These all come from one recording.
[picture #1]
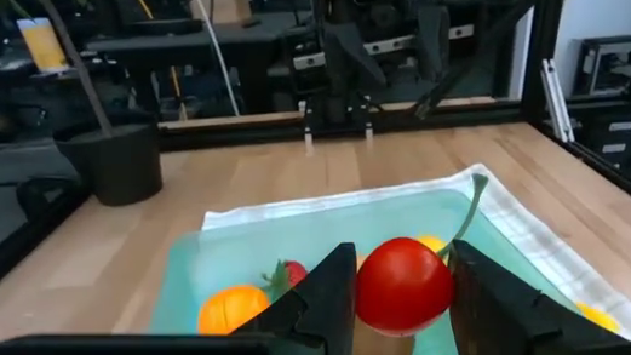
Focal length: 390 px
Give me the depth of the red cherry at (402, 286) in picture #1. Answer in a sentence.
It's 3.6 inches away.
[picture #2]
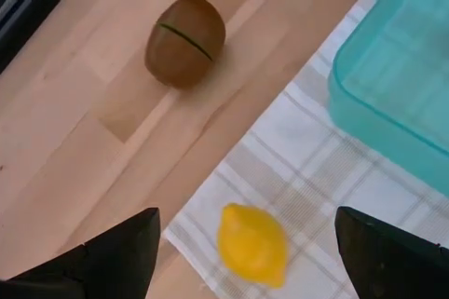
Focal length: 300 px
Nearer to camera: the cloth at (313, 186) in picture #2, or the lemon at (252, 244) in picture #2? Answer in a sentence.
The nearer one is the lemon.
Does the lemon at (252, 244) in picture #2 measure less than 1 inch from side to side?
No.
